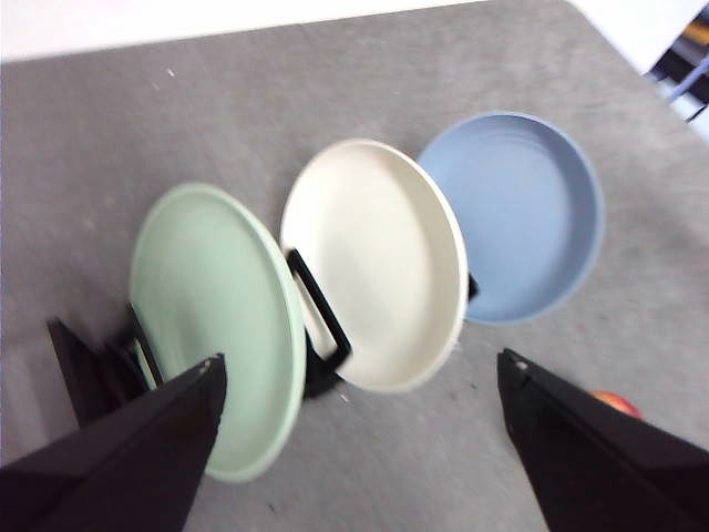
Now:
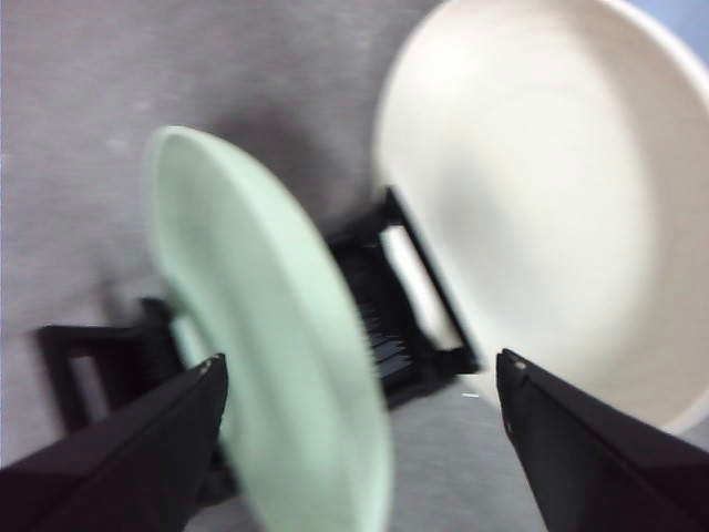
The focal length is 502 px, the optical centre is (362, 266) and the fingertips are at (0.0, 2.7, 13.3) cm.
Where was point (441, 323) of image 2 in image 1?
[323, 339]
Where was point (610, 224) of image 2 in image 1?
[410, 263]
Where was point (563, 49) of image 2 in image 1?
[380, 176]
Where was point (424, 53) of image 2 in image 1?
[312, 177]
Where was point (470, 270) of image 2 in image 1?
[340, 305]
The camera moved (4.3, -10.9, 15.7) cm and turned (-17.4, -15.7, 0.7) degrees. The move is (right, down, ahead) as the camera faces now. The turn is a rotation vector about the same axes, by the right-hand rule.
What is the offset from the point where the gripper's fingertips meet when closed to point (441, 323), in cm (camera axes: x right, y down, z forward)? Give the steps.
Match in image 1: (323, 339)
Lens distortion: small
Without the rotation = (323, 339) rotated by (17.4, 15.7, -0.7) degrees = (463, 184)
Shift in y = 184 - 323 = -139 px
Pixels from centre = 184 - 266 = -82 px
Depth = (focal length · move down - pixels from centre · move ahead) / shift = (502 · (-10.9) - (-82) · 15.7) / (-139) = (-5471.8 - (-1287.4)) / (-139) = -4184.4 / (-139) = 30.1 cm
Right of the camera = (x - centre x) · depth / focal length = (441 - 362) · 30.1 / 502 = 4.7 cm
Down from the camera = (y - centre y) · depth / focal length = (323 - 266) · 30.1 / 502 = 3.4 cm
Offset = (right, down, depth) - fingertips = (4.7, 3.4, 30.1) - (0.0, 2.7, 13.3) = (4.7, 0.7, 16.8) cm
Is that point where the fingertips would close? no
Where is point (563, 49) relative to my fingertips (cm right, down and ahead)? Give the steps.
Match in image 1: (380, 176)
Lens distortion: small
Without the rotation = (380, 176) rotated by (17.4, 15.7, -0.7) degrees = (532, -8)
Shift in y = -8 - 49 = -57 px
Pixels from centre = -8 - 266 = -274 px
Depth = (focal length · move down - pixels from centre · move ahead) / shift = (502 · (-10.9) - (-274) · 15.7) / (-57) = (-5471.8 - (-4301.8)) / (-57) = -1170 / (-57) = 20.5 cm
Right of the camera = (x - centre x) · depth / focal length = (563 - 362) · 20.5 / 502 = 8.2 cm
Down from the camera = (y - centre y) · depth / focal length = (49 - 266) · 20.5 / 502 = -8.9 cm
Offset = (right, down, depth) - fingertips = (8.2, -8.9, 20.5) - (0.0, 2.7, 13.3) = (8.2, -11.6, 7.2) cm
Is that point where the fingertips would close? no
